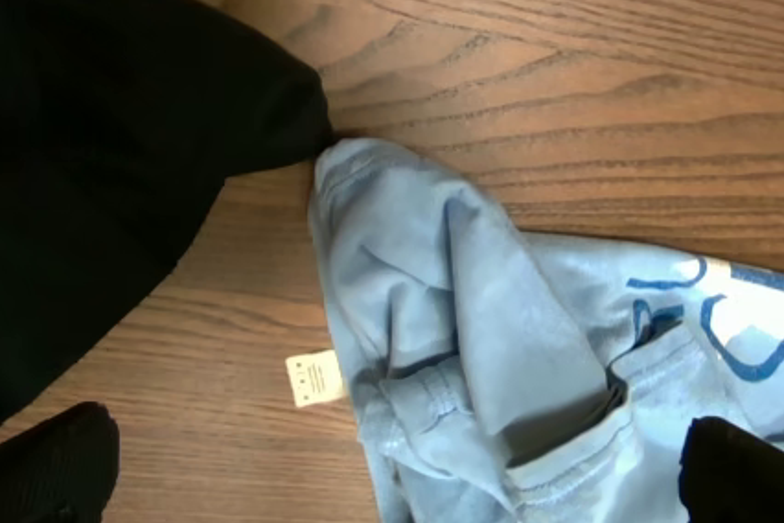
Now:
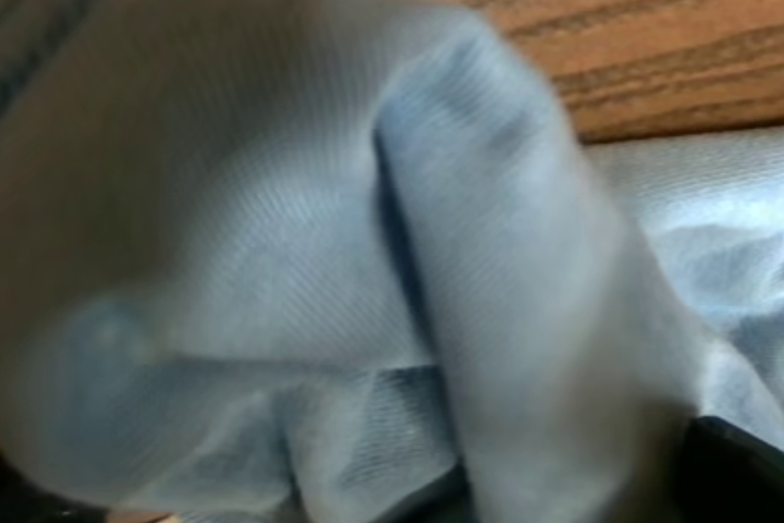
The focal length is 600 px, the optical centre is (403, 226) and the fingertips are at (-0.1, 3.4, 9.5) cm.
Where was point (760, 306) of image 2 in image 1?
[603, 322]
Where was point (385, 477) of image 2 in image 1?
[424, 331]
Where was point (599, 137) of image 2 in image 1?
[527, 228]
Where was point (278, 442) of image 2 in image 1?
[389, 303]
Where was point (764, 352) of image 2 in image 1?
[600, 340]
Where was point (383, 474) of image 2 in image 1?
[423, 330]
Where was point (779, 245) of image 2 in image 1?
[606, 290]
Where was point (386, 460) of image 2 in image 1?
[425, 325]
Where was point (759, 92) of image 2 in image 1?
[602, 224]
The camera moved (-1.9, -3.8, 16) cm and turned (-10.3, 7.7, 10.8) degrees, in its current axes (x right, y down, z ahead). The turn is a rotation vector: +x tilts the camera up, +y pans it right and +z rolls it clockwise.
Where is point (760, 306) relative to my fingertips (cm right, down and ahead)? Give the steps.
In image 1: (603, 322)
Lens distortion: small
Corrected for the turn = (603, 322) rotated by (10.3, -7.7, -10.8) degrees = (520, 182)
Parallax in x = 520 - 760 = -240 px
Pixels from centre = 520 - 403 = 117 px
Depth = (focal length · move right - pixels from centre · move ahead) / parallax = (600 · (-1.9) - 117 · 16) / (-240) = (-1140 - 1872) / (-240) = -3012 / (-240) = 12.6 cm
Right of the camera = (x - centre x) · depth / focal length = (760 - 403) · 12.6 / 600 = 7.5 cm
Down from the camera = (y - centre y) · depth / focal length = (306 - 226) · 12.6 / 600 = 1.7 cm
Offset = (right, down, depth) - fingertips = (7.5, 1.7, 12.6) - (-0.1, 3.4, 9.5) = (7.6, -1.7, 3.1) cm
Between the fingers? no
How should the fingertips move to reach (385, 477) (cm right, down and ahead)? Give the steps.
In image 1: (424, 331)
Lens distortion: small
Corrected for the turn = (424, 331) rotated by (10.3, -7.7, -10.8) degrees = (353, 225)
Parallax in y = 225 - 477 = -252 px
Pixels from centre = 225 - 226 = -1 px
Depth = (focal length · move down - pixels from centre · move ahead) / parallax = (600 · (-3.8) - (-1) · 16) / (-252) = (-2280 - (-16)) / (-252) = -2264 / (-252) = 9.0 cm
Right of the camera = (x - centre x) · depth / focal length = (385 - 403) · 9.0 / 600 = -0.3 cm
Down from the camera = (y - centre y) · depth / focal length = (477 - 226) · 9.0 / 600 = 3.8 cm
Offset = (right, down, depth) - fingertips = (-0.3, 3.8, 9.0) - (-0.1, 3.4, 9.5) = (-0.2, 0.4, -0.5) cm
Between the fingers? yes
